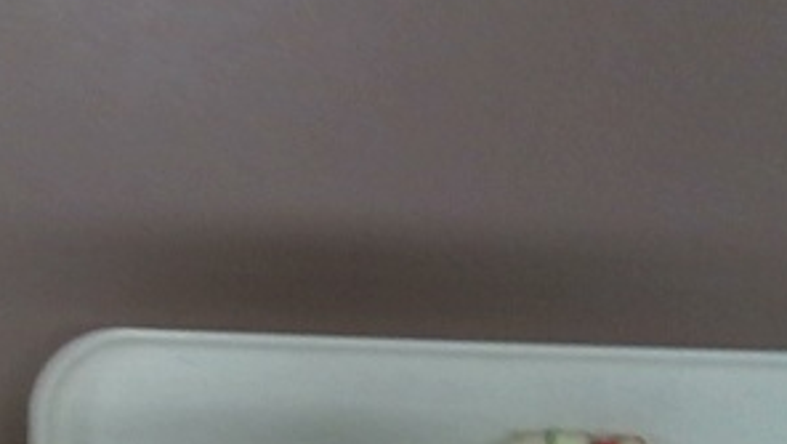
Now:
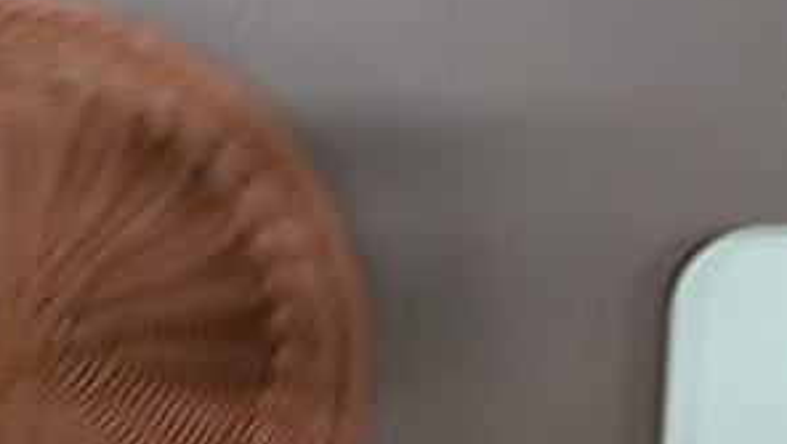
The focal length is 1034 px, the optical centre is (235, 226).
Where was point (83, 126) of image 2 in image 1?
out of view
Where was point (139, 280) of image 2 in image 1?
out of view
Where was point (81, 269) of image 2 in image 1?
out of view
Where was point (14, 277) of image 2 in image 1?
out of view
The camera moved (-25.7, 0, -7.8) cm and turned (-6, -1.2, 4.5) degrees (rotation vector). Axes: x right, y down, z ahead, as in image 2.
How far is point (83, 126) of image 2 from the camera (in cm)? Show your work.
Same point in image 1: out of view, so can't triangulate
Estimated depth ≈ 44.0 cm
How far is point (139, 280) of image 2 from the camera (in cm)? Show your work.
Same point in image 1: out of view, so can't triangulate
Estimated depth ≈ 45.6 cm
